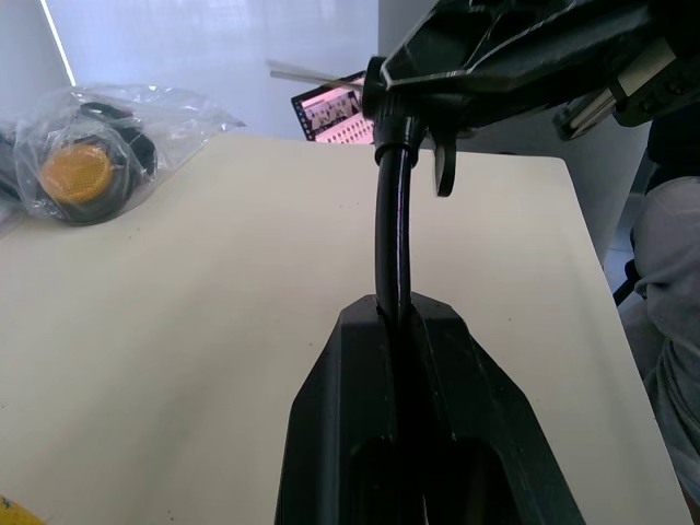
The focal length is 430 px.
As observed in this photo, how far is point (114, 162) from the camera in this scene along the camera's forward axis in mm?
400

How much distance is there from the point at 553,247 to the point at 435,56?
0.975ft

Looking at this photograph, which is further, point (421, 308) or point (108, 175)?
point (108, 175)

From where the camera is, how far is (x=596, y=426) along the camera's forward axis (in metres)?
0.214

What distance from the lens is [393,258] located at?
0.087 metres

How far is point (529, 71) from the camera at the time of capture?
0.092 metres

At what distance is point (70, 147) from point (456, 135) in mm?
411

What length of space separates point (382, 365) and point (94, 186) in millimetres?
408

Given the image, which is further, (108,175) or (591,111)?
(108,175)

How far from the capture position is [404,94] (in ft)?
0.301

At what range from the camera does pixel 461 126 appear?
0.100 m

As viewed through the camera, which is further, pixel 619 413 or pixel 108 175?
pixel 108 175

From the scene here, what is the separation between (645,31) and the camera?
96 millimetres

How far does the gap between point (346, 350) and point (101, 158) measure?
41.2cm

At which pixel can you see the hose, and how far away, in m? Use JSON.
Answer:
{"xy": [394, 234], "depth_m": 0.089}

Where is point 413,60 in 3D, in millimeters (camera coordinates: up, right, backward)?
(43, 14, -92)

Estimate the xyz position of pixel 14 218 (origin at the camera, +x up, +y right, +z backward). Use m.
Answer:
(0.042, -0.319, -0.403)

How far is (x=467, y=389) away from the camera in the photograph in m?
0.062
